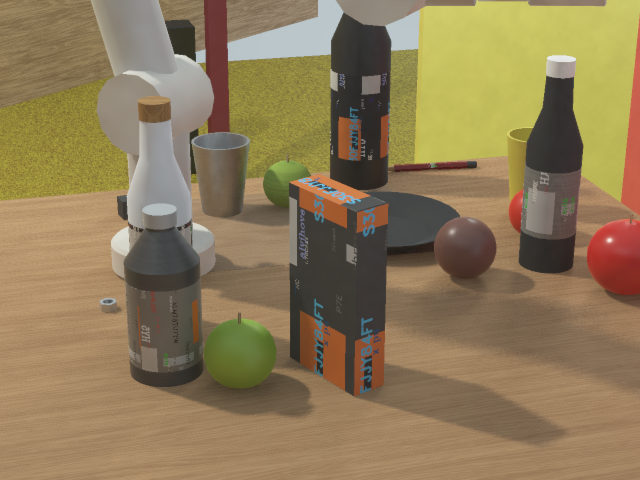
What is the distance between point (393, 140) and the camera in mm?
4796

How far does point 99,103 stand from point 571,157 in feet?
1.62

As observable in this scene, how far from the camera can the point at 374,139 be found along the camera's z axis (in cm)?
158.0

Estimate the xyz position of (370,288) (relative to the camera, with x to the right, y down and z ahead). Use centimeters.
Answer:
(4.3, 4.2, 107.3)

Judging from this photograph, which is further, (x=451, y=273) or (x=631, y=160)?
(x=631, y=160)

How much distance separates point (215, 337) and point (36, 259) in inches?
14.71

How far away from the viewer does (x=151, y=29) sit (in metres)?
1.26

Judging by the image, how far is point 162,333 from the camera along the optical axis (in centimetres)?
109.6

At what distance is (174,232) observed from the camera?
42.91 inches

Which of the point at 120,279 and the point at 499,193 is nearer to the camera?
the point at 120,279

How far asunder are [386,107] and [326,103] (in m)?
3.72

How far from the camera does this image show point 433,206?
149.7 centimetres

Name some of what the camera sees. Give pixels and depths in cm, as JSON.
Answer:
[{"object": "bottle", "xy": [552, 176], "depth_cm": 131.4}, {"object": "pencil", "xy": [432, 166], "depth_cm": 167.1}]

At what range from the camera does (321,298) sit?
3.628 ft

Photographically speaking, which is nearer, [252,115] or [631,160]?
[631,160]

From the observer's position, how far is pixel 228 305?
127.7 centimetres

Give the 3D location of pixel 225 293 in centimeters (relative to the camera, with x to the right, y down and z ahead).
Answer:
(-9.9, 5.6, 130.4)

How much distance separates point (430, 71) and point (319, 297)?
2036mm
